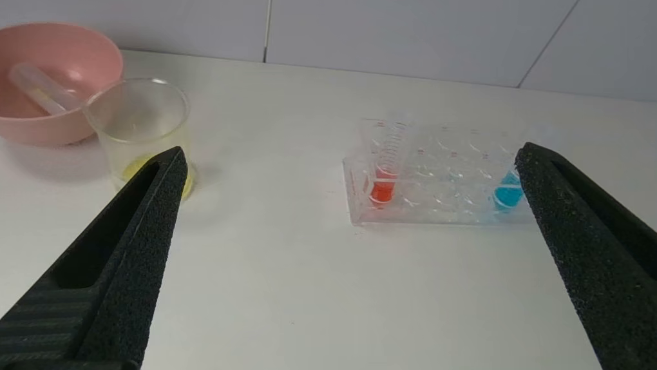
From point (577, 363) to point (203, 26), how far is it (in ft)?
1.844

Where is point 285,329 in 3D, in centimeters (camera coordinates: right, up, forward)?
(-3.8, -12.8, 37.3)

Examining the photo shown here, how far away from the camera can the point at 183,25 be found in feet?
1.700

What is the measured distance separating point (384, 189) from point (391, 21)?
0.247 meters

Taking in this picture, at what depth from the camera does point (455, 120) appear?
0.592m

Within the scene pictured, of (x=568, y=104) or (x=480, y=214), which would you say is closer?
(x=480, y=214)

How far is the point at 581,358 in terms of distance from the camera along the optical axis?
0.414 m

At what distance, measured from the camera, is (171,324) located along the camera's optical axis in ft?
1.162

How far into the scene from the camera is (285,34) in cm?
54.4

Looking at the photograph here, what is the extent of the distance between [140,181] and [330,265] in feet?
1.098

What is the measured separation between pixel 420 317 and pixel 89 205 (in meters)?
0.341

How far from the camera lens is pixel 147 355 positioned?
33.6cm

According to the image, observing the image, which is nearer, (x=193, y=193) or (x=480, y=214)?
(x=193, y=193)

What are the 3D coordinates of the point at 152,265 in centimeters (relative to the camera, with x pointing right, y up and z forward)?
(-3.9, -1.8, 9.2)

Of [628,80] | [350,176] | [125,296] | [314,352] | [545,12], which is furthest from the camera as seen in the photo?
[628,80]

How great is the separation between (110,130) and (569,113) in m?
0.650

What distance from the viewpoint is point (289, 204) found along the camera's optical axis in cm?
45.3

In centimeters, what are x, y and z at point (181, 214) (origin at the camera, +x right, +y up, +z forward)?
(-14.7, -2.9, 41.6)

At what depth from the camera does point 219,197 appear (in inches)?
17.30

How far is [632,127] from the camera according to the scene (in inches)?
26.24

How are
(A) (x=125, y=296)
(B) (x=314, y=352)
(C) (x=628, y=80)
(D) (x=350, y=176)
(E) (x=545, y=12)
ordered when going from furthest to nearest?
(C) (x=628, y=80) > (E) (x=545, y=12) > (D) (x=350, y=176) > (B) (x=314, y=352) > (A) (x=125, y=296)

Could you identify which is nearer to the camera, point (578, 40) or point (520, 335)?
point (520, 335)

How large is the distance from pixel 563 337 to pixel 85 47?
1.929 feet
